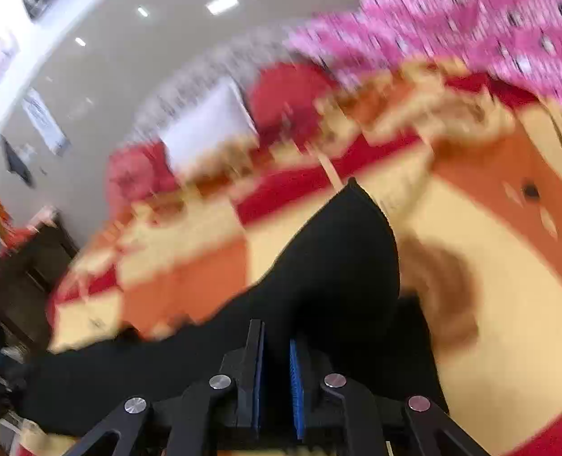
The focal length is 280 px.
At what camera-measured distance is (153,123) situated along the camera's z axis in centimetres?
99.5

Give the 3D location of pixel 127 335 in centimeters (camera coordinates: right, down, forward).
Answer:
(-17.8, 12.1, 26.8)

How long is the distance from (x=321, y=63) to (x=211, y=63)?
41.4cm

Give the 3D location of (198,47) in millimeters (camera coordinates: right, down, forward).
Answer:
(-363, -837, 1034)

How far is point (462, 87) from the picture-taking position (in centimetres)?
43.2

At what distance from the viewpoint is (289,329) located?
105 mm

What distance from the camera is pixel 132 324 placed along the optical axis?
33.4 centimetres

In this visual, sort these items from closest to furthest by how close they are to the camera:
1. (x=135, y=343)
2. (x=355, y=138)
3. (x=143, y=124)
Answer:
1. (x=135, y=343)
2. (x=355, y=138)
3. (x=143, y=124)

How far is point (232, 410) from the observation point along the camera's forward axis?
6.4 centimetres

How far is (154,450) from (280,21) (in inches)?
52.08

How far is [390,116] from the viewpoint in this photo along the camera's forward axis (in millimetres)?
530

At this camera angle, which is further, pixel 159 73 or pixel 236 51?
pixel 159 73

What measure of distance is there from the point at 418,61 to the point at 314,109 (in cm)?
39.5

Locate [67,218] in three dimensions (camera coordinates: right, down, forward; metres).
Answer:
(-1.525, -0.114, 1.556)

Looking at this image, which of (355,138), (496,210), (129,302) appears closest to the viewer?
(496,210)

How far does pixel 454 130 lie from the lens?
0.302m

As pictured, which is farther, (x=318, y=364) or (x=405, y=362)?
(x=405, y=362)

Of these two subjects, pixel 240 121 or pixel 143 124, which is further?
pixel 143 124

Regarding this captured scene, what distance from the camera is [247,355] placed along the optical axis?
86mm

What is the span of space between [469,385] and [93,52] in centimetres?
179.5

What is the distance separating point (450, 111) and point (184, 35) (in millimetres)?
1190

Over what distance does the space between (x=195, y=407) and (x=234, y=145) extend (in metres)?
0.798

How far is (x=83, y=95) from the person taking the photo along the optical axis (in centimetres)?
114.7
